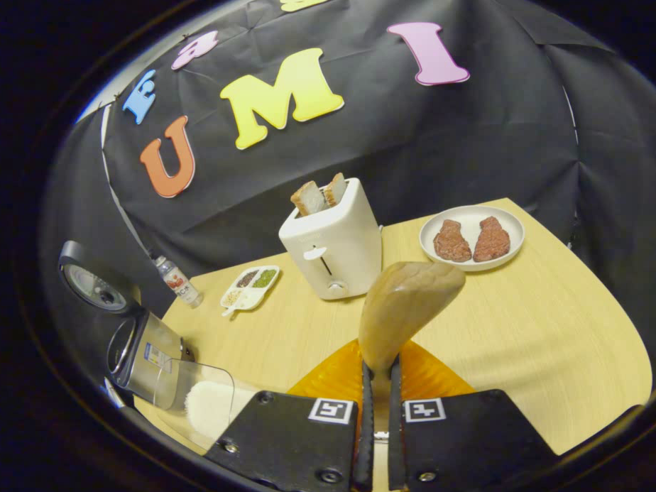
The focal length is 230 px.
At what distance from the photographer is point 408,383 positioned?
7.9 cm

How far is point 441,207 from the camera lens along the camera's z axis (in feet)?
2.020

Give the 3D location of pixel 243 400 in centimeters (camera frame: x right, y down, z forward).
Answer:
(-15.6, 27.1, 26.5)

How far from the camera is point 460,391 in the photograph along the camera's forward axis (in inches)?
2.53

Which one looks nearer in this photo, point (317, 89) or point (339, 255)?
point (339, 255)

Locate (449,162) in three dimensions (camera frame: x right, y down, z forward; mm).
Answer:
(331, -272, 541)

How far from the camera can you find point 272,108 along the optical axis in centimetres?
56.5

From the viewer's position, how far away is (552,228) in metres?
0.519

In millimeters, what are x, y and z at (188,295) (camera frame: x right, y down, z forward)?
(-445, 167, 596)

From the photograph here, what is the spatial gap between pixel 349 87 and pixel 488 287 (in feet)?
2.128

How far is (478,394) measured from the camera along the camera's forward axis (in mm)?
52

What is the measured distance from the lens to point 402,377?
8.4 cm

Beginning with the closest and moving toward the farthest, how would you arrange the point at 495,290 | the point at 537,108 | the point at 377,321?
the point at 377,321, the point at 495,290, the point at 537,108

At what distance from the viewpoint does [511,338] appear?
0.183 meters

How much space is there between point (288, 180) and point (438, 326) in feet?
1.957

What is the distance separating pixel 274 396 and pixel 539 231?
0.470m

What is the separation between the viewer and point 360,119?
0.539 meters

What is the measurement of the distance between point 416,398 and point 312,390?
0.144ft

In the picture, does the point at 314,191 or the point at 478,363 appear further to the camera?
the point at 314,191

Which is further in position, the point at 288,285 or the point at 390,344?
the point at 288,285

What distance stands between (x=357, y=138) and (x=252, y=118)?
0.348 metres

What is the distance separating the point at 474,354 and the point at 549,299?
5.49 inches

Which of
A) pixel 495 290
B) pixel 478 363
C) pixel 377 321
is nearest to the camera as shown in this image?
pixel 377 321
